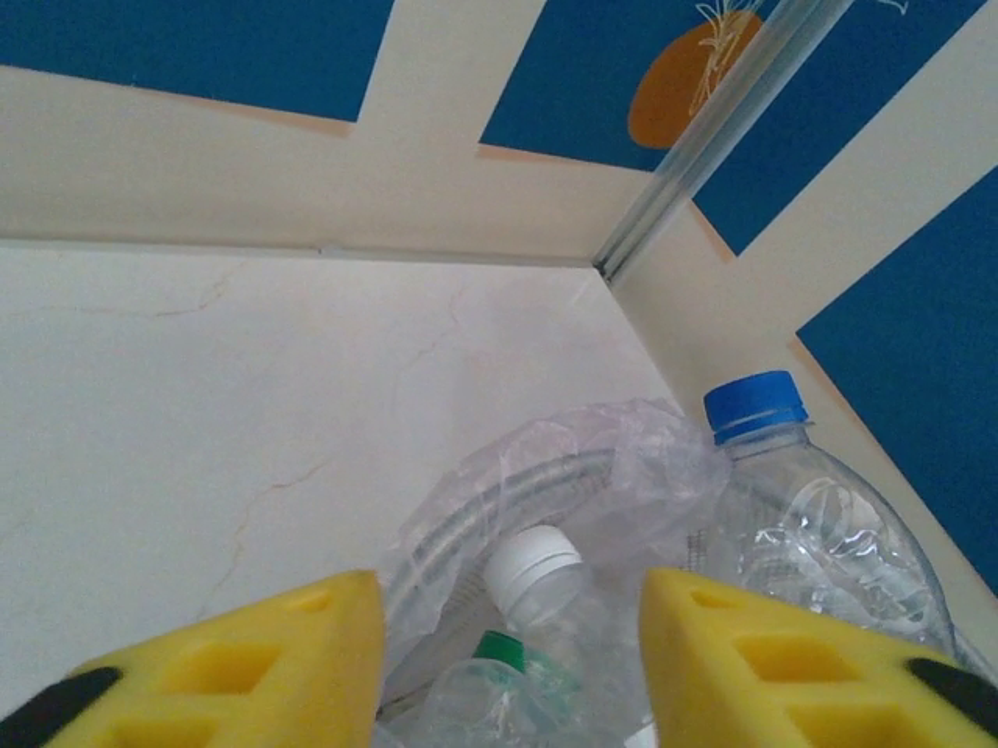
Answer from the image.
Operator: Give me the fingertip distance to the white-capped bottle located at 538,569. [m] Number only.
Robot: 0.109
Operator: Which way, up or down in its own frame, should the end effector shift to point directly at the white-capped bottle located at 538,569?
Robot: down
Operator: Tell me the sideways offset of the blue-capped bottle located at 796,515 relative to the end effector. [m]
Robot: 0.092 to the right
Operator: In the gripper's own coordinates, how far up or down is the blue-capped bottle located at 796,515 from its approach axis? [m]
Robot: 0.053 down
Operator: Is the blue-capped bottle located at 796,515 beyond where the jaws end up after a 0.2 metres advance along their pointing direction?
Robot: No
